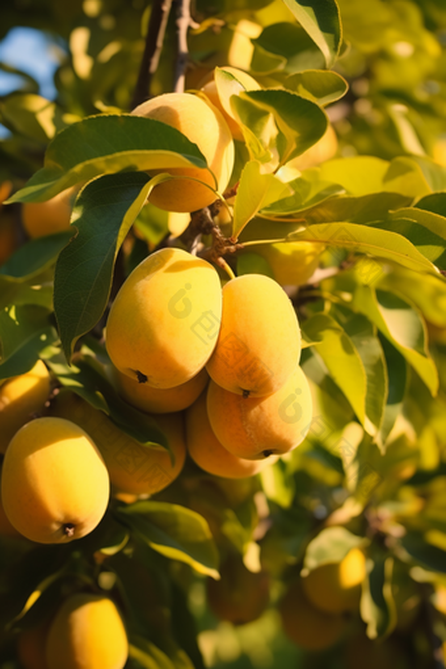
Is the spot at pixel column 367, row 172 in front of the green leaf at column 108, row 154, as seen from the camera?
=> No.
Determine the distance from the yellow pear at column 165, row 319 to the green leaf at column 108, row 154.
=> Close to 3.1 inches.
Compute the depth of the yellow pear at column 165, row 319 in camera coordinates.
=> It's about 16.4 inches away.
Is the pear cluster at column 211, row 358 nearer than 10 inches to the camera or not?
=> No.
Tell me the distance from the viewpoint to the spot at pixel column 266, row 437.
=> Somewhere near 17.6 inches.
